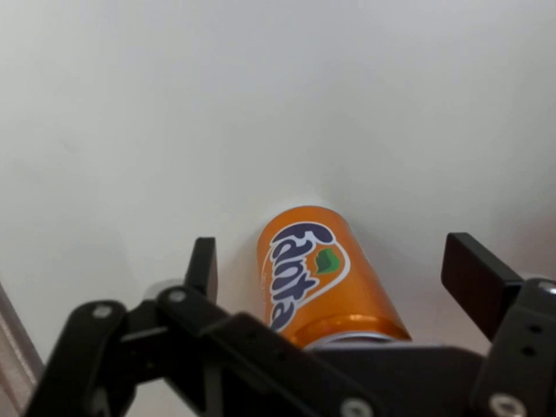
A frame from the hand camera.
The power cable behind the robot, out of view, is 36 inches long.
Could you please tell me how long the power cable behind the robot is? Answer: The power cable is 36 inches long.
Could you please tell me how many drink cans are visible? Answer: There is one drink can visible.
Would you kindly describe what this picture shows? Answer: An orange Fanta can lies on its side on a plain whitish surface, with a black mechanical gripper reaching in from the bottom of the view.
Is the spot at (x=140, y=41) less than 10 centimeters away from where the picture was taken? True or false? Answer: false
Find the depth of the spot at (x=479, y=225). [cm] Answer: 25.7 centimeters
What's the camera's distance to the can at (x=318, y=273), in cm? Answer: 18.4 centimeters
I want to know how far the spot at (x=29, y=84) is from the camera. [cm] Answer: 19.7 centimeters
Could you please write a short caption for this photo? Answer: A drink can lies on a pale surface between the black jaws of a gripper.
